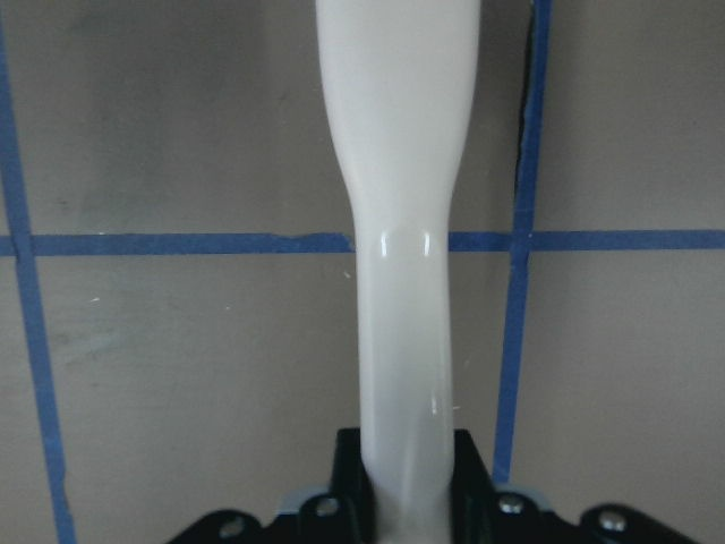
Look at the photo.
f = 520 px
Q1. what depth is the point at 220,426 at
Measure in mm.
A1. Somewhere near 275 millimeters.

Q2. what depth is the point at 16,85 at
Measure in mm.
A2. Somewhere near 228 millimeters.

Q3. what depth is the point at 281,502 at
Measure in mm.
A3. Somewhere near 281 millimeters.

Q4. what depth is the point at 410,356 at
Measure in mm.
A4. Somewhere near 126 millimeters.

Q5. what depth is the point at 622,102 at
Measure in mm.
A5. Somewhere near 243 millimeters.

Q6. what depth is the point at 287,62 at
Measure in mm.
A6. Somewhere near 232 millimeters.

